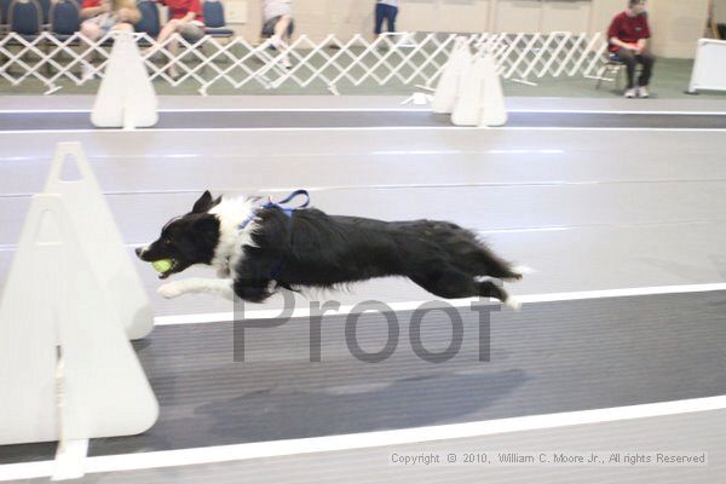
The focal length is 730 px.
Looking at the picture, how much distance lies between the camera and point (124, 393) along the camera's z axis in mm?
2527

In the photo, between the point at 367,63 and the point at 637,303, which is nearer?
the point at 637,303

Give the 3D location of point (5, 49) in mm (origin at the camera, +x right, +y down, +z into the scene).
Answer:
(-5096, -2750, 10383)

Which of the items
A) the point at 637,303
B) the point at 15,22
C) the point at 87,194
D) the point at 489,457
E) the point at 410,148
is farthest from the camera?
the point at 15,22

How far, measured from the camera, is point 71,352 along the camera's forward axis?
96.3 inches

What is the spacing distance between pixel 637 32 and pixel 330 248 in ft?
31.3

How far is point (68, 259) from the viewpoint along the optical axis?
237cm

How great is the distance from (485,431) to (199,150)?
475 centimetres

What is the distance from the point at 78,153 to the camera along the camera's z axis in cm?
298

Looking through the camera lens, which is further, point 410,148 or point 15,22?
point 15,22

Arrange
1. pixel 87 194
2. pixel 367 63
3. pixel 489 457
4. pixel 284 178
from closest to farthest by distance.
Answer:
pixel 489 457, pixel 87 194, pixel 284 178, pixel 367 63

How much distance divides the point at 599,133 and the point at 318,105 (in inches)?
136

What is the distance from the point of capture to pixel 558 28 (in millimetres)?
16328

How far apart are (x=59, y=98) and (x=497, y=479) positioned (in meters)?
7.95

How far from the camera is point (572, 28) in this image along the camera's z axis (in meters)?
16.4

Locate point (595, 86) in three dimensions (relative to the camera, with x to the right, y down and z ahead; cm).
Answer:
(375, -251, 1174)

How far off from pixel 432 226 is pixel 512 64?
10416mm

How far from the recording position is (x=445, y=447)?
2.64 metres

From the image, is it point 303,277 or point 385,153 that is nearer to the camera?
point 303,277

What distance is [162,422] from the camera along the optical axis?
2707mm

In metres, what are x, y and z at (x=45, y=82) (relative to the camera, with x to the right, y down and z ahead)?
(-4.10, -2.06, 9.41)

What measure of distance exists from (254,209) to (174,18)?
8.46 meters

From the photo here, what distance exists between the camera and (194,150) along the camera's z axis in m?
6.76
